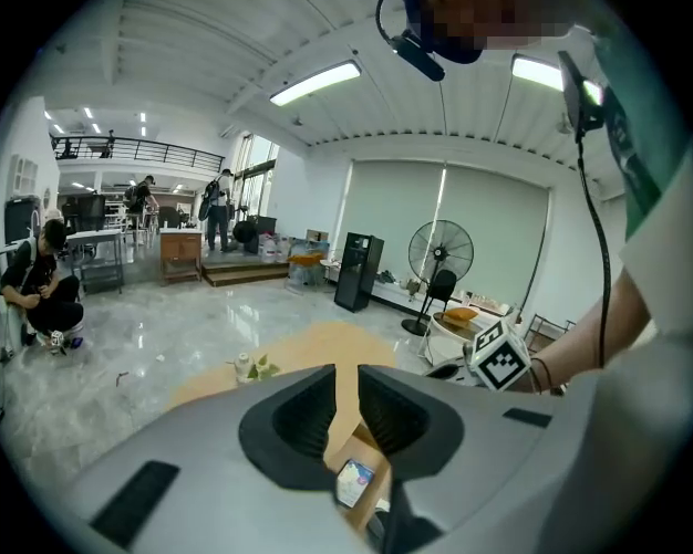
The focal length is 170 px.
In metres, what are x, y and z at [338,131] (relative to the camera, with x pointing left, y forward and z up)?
(0.137, 2.412, 2.609)

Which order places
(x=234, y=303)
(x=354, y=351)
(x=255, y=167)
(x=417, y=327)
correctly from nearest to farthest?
(x=354, y=351) < (x=234, y=303) < (x=417, y=327) < (x=255, y=167)

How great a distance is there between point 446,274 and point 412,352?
1.195 meters

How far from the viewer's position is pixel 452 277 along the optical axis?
6.857ft

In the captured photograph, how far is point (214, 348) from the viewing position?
3.427 feet

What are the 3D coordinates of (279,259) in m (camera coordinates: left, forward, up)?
(1.431, 3.402, 0.383)

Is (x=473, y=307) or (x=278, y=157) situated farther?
(x=278, y=157)

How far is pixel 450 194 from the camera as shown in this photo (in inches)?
88.65

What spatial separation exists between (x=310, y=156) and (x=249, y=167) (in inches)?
129.67

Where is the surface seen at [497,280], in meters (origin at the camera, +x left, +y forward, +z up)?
(-2.323, 2.057, -0.043)

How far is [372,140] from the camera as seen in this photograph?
95.95 inches

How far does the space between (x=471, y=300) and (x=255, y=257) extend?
161.81 inches

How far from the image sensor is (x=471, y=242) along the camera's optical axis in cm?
155.0

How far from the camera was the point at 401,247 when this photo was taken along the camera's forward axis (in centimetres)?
275.4

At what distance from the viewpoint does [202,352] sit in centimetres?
96.6

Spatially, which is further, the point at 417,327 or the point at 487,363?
the point at 417,327

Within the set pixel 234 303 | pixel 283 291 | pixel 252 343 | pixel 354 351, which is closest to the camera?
pixel 354 351

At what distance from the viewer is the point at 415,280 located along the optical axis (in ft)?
8.280

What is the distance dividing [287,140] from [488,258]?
419.5cm

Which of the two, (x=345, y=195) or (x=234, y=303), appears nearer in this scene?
(x=234, y=303)

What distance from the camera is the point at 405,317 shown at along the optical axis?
2.427m

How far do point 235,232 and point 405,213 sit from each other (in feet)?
11.124

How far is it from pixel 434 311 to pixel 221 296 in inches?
118.28
